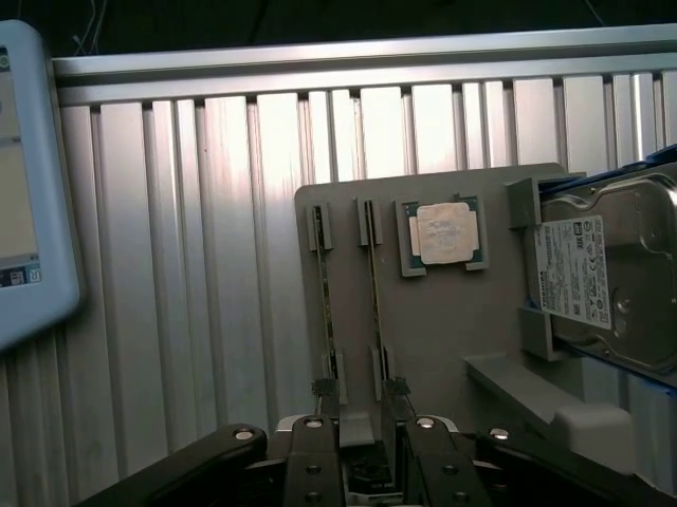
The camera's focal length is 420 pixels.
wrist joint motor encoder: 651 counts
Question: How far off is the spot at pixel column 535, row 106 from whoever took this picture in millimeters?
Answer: approximately 324 millimetres

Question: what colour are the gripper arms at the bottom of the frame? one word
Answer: Black

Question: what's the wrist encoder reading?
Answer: 651 counts

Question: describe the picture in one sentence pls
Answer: A robot gripper reaches over a grey holder with a CPU, two upright RAM sticks and a hard drive, set on a ridged metal surface with part of a light blue device at the left.

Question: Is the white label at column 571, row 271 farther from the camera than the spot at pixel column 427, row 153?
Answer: no

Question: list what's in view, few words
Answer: CPU, two RAM sticks, hard drive, grey holder, light blue device, gripper

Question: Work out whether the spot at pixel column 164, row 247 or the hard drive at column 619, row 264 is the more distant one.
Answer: the spot at pixel column 164, row 247

